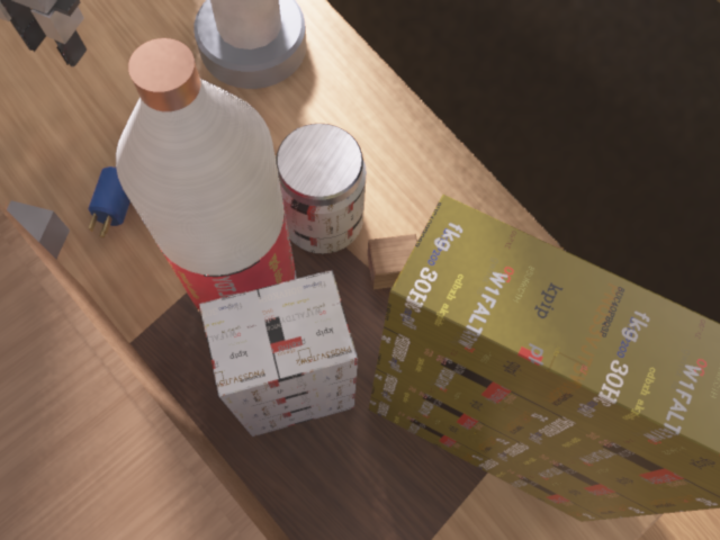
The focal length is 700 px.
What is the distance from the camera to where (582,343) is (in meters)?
0.30

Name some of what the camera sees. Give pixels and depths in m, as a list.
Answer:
- jar (322,187): 0.533 m
- box (588,380): 0.294 m
- plug (108,201): 0.604 m

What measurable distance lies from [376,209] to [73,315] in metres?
0.31

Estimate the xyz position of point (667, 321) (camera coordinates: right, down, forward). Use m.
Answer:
(0.135, 0.022, 0.305)

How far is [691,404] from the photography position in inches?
11.48

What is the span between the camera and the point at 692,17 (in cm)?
51.1

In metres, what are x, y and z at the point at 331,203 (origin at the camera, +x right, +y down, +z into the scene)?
(-0.022, -0.052, 0.539)

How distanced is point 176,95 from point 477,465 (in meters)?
0.38

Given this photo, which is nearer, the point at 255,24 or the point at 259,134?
the point at 259,134

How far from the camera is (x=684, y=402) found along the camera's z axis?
0.958 ft

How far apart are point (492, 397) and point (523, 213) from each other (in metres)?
0.31

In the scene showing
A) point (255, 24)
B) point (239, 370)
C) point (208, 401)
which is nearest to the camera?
point (239, 370)

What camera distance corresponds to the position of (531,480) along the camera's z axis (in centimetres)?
50.6

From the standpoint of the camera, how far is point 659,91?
1.901ft

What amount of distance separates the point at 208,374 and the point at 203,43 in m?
0.31

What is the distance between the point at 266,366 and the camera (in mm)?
421

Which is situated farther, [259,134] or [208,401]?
[208,401]

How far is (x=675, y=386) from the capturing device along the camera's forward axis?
294 mm
